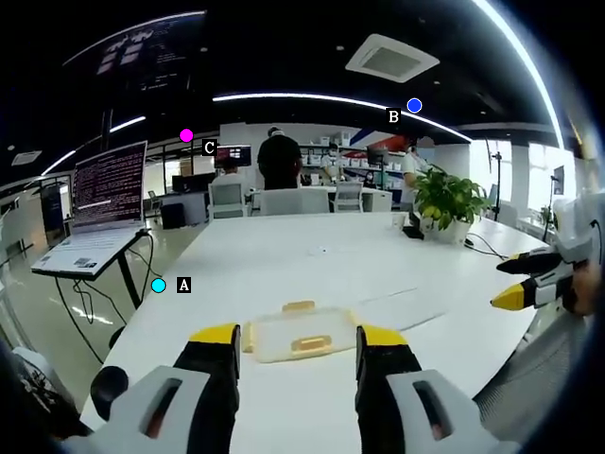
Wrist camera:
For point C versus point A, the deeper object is point C.
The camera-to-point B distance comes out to 11.6 feet.
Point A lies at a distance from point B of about 18.2 feet.
